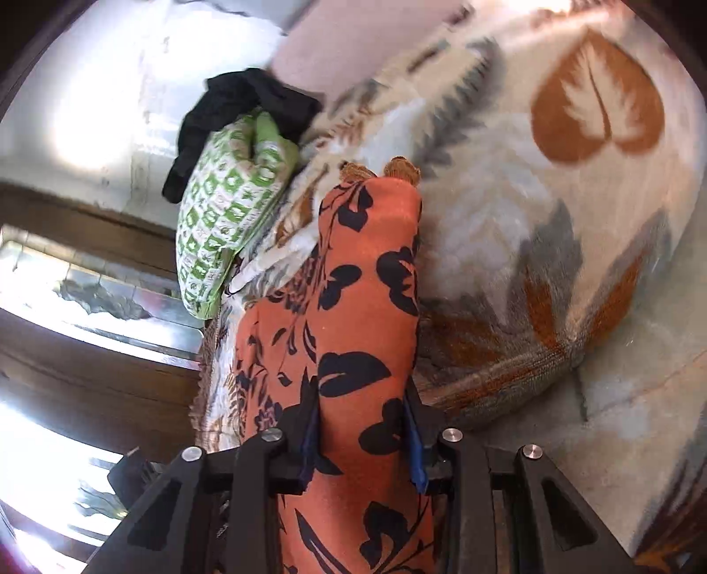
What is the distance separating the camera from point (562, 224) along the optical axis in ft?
0.344

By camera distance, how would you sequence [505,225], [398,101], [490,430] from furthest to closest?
[398,101], [505,225], [490,430]

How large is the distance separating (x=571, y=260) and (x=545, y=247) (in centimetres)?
1.7

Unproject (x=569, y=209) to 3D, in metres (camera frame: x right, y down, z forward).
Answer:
(0.110, -0.053, 0.102)

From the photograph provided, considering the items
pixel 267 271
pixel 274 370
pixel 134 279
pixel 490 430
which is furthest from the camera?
pixel 134 279

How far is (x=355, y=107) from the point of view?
0.330 metres

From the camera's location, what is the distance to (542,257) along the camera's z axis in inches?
4.43

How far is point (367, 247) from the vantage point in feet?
0.384

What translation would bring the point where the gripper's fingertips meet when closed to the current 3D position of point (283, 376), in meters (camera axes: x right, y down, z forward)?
(-0.054, 0.009, 0.053)

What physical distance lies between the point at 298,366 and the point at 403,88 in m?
0.336

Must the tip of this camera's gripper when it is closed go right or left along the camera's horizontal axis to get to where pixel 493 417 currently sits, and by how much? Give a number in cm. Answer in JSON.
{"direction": "right", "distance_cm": 6.3}

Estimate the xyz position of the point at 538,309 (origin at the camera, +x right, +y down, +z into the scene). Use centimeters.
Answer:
(8.5, -0.1, 10.8)

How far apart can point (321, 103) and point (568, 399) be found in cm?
49.2

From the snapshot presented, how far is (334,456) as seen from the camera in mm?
91

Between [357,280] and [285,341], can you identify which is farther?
[285,341]

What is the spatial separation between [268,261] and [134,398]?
91.1cm

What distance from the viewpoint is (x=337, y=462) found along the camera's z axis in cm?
9.0

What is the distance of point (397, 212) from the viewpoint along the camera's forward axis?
0.401 feet

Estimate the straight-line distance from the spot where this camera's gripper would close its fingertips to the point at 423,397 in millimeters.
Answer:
37

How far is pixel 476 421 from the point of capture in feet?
0.380

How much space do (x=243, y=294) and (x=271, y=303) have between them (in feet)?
0.960

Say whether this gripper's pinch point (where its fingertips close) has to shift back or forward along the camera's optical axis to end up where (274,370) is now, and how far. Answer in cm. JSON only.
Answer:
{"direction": "forward", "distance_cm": 6.8}

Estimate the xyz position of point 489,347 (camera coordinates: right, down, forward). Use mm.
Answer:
(66, 18, 124)

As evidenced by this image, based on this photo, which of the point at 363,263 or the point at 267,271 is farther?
the point at 267,271

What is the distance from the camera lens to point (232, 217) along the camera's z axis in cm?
42.8

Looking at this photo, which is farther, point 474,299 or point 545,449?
point 474,299

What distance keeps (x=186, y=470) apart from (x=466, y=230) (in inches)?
7.13
